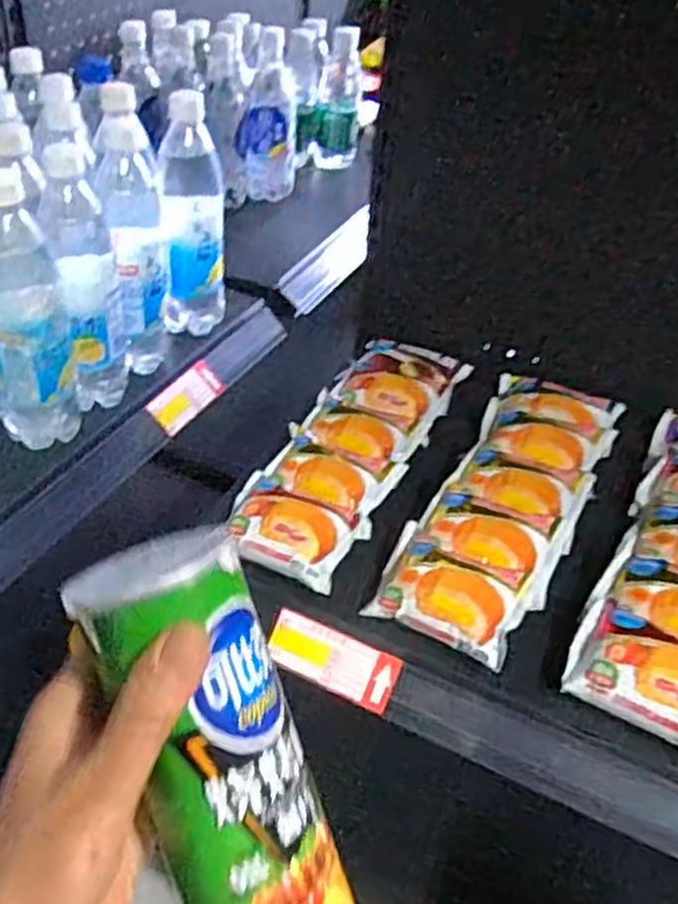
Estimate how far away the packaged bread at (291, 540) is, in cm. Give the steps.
Opposite edges: (233, 503), (339, 563)
Actual size ≈ 9.5 cm
Apparent size = √((339 − 233)² + (563 − 503)²) = 122 px
Focal length ≈ 780 px
Distance = focal length × actual size ÷ apparent size = 780 × 9.5 ÷ 122 = 60.7 cm
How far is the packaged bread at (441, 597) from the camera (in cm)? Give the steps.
Opposite edges: (387, 567), (520, 623)
Actual size ≈ 10.3 cm
Apparent size = √((520 − 387)² + (623 − 567)²) = 144 px
Distance = focal length × actual size ÷ apparent size = 780 × 10.3 ÷ 144 = 55.8 cm
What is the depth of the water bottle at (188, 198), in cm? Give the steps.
Opposite edges: (186, 88), (194, 335)
Actual size ≈ 24.3 cm
Apparent size = √((194 − 186)² + (335 − 88)²) = 247 px
Distance = focal length × actual size ÷ apparent size = 780 × 24.3 ÷ 247 = 76.7 cm
